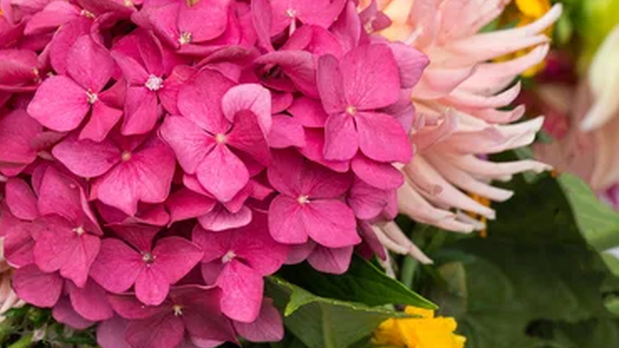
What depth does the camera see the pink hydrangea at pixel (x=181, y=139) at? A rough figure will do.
About 16 in
